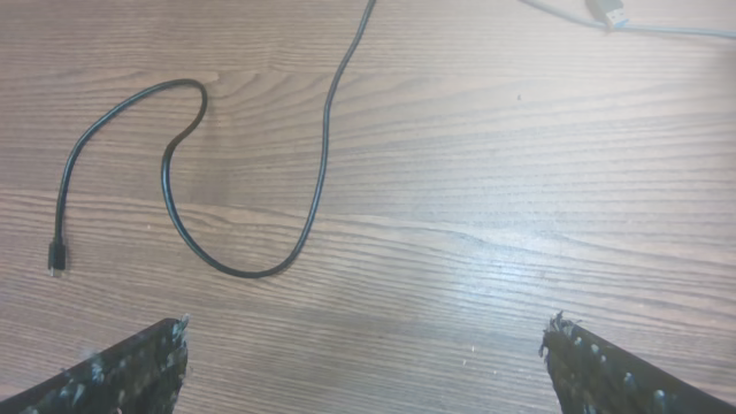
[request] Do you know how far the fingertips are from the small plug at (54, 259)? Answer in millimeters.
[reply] about 330 mm
